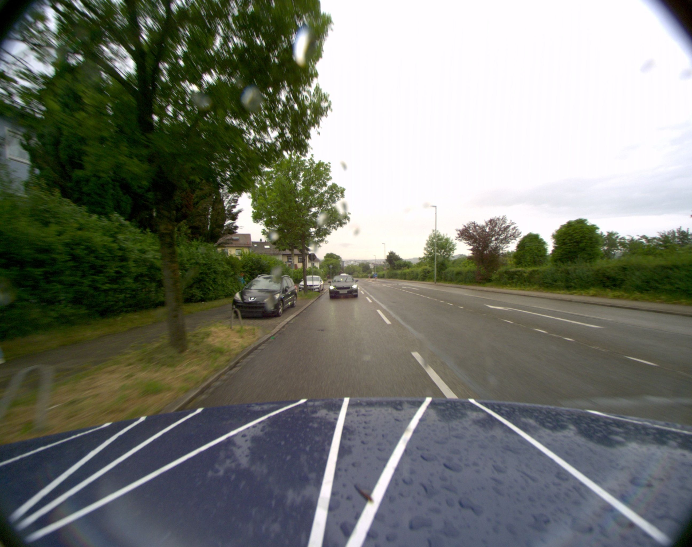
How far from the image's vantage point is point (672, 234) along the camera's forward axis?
4564 centimetres

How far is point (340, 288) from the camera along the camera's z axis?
50.6 ft

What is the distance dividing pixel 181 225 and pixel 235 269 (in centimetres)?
467

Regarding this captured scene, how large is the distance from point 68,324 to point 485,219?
28.1 metres

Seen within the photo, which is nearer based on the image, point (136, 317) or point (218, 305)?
point (136, 317)

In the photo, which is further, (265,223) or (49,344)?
(265,223)

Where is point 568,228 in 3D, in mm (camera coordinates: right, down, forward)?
(14206, -3042, 15610)

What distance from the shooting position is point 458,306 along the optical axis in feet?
35.3

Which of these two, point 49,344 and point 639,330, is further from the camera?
point 639,330

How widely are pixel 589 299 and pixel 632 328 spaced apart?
25.5 feet

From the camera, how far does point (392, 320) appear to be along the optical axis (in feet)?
26.8

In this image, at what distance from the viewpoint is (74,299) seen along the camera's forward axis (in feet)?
20.7

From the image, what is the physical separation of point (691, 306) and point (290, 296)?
15864 millimetres

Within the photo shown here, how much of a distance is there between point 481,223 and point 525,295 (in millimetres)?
11222

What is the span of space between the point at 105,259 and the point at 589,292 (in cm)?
2138

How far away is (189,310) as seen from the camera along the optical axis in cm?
1023

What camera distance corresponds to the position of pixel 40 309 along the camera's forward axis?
5857 millimetres

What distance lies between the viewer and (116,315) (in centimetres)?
825

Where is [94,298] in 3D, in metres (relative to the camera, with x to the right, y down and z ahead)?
(-6.99, 0.62, 6.73)

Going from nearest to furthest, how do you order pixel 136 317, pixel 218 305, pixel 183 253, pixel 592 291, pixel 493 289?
pixel 136 317 → pixel 183 253 → pixel 218 305 → pixel 592 291 → pixel 493 289

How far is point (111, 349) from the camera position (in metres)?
5.36

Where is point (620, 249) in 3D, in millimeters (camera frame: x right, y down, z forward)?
(64748, -6368, 57594)

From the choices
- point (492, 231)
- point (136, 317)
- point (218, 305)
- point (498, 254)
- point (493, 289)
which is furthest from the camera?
point (498, 254)
